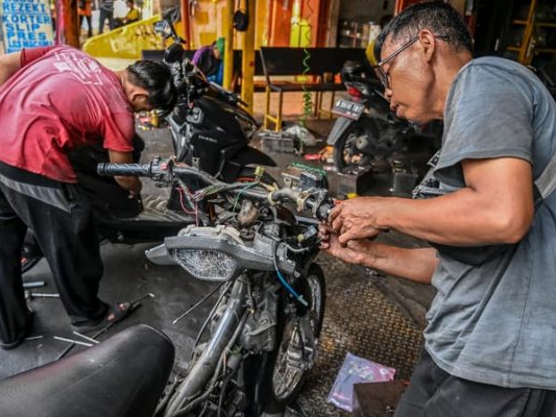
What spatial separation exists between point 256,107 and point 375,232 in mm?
7734

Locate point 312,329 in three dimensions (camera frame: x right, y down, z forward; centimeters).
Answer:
(17, 61, 234)

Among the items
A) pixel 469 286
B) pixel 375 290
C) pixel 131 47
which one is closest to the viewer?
pixel 469 286

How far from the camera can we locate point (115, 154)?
2.66m

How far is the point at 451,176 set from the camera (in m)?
1.21

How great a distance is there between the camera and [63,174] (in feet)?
8.37

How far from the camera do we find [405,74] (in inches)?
52.9

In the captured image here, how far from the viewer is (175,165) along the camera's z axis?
6.35 feet

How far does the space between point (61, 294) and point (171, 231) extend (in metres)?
0.96

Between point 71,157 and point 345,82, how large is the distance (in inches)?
146

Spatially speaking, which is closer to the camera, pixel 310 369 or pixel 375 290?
pixel 310 369

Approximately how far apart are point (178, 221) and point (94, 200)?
655 millimetres

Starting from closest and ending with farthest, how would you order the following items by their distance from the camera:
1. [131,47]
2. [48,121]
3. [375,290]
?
[48,121]
[375,290]
[131,47]

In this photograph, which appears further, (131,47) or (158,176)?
(131,47)

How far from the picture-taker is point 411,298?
359 cm

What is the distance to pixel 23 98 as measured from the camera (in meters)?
2.51

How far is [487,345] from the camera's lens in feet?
4.28

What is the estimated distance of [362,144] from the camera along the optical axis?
229 inches

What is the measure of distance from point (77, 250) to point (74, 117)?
78 cm

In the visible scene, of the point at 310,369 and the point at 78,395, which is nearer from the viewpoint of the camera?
the point at 78,395

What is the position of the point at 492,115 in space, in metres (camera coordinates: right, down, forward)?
(0.49, -0.21, 1.07)

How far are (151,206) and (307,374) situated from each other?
2079 mm

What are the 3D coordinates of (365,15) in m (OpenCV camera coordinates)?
(1.79, -3.95, 9.56)
